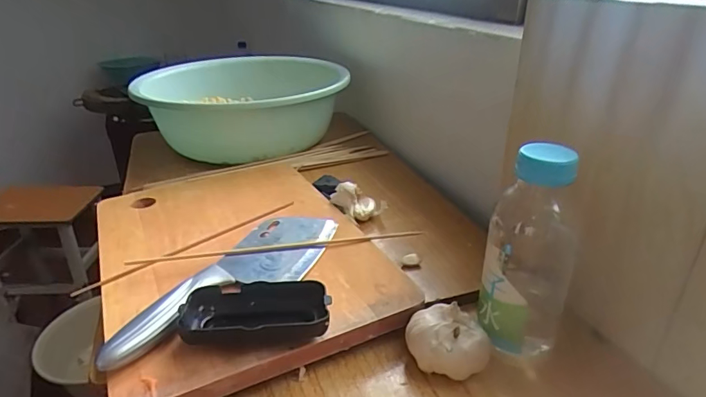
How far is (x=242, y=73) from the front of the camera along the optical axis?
0.653m

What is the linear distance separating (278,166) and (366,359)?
0.294 meters

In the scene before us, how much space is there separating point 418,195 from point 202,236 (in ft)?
0.842

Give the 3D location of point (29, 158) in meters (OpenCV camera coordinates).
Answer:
(-0.769, -0.095, 1.094)

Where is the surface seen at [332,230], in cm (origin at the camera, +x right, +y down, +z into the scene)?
(-2.1, 3.2, 45.4)

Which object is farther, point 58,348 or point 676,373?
point 58,348

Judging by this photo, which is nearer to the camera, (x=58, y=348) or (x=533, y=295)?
(x=533, y=295)

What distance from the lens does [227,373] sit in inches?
12.20

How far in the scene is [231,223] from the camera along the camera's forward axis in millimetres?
458

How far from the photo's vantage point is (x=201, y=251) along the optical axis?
41.5cm

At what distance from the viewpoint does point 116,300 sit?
0.366 metres

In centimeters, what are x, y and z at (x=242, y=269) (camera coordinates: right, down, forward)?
(-9.5, 6.1, 39.7)

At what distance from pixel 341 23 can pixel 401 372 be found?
411 mm

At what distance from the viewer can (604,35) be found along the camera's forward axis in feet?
1.042

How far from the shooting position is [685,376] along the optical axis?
0.311 metres

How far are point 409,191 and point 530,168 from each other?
27.1 cm

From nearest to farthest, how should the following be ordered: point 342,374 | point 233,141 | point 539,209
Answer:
point 539,209 < point 342,374 < point 233,141

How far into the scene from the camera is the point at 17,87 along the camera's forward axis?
956 millimetres

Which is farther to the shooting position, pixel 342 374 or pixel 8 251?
pixel 8 251

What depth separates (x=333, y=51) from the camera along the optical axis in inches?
24.79

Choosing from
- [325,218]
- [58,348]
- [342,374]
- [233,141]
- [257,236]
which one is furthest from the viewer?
[58,348]

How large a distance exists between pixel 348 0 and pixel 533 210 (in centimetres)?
41.0

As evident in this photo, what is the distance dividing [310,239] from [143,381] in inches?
7.33
